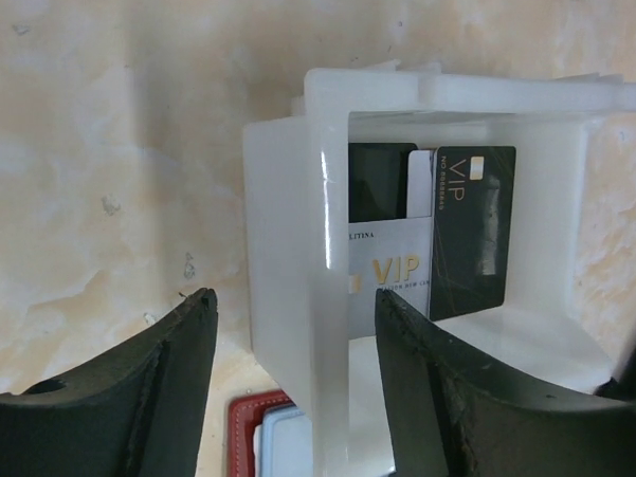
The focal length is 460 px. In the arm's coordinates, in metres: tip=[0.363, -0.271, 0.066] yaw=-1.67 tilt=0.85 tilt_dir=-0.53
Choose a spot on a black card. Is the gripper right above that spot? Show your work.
Black card: pixel (476, 168)
Where the gripper would land: (295, 301)
Error right in the picture: about 0.114 m
Error up in the picture: about 0.047 m
Picture right, in the arm's axes = (cos(yaw), sin(yaw)) = (cos(-1.67), sin(-1.67)) = (-0.099, -0.995)
Picture up, in the arm's axes = (-sin(yaw), cos(yaw)) = (0.995, -0.099)
Move = error right * picture right + error up * picture up = 0.114 * (-0.099, -0.995) + 0.047 * (0.995, -0.099) = (0.035, -0.118) m
New position = tip + move = (0.363, -0.271) + (0.035, -0.118) = (0.398, -0.389) m
Length of the move = sqrt(0.035^2 + (-0.118)^2) = 0.123 m
Lined up (within 0.02 m)? 0.123 >= 0.02, so no
